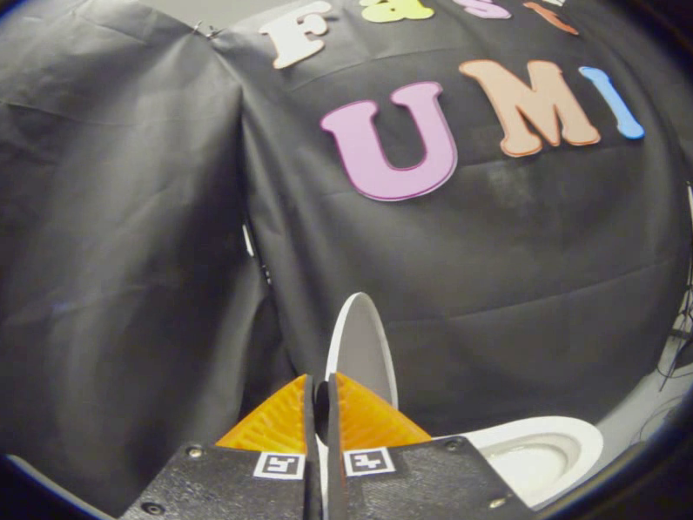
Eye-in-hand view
Operator: Measure the straight-line distance from pixel (141, 354) to pixel (512, 262).
a) 43.4 centimetres
b) 69.3 centimetres
c) 110.7 centimetres
Robot: b
Operator: Measure the straight-line distance from pixel (528, 258) to pixel (178, 247).
a) 67.6 centimetres
b) 101.1 centimetres
c) 226.4 centimetres
d) 151.3 centimetres
Robot: a
Operator: Measure the straight-line distance from pixel (314, 178) to pixel (436, 366).
a) 56.1 centimetres
b) 23.1 centimetres
c) 36.0 centimetres
d) 14.9 centimetres
Robot: a
Operator: pixel (512, 262) or pixel (314, 178) nearer to camera
a) pixel (512, 262)
b) pixel (314, 178)
Robot: a
Operator: Which is the more faraway one, pixel (528, 258) or pixel (141, 354)?
a) pixel (528, 258)
b) pixel (141, 354)
Robot: a
Operator: In terms of distance from the camera, does pixel (410, 397) exceed pixel (178, 247)?
a) Yes
b) No
Robot: a
Operator: What's the distance from my viewpoint to pixel (436, 366)?
a) 90.3 centimetres
b) 34.1 centimetres
c) 147.0 centimetres
d) 55.5 centimetres
Robot: d
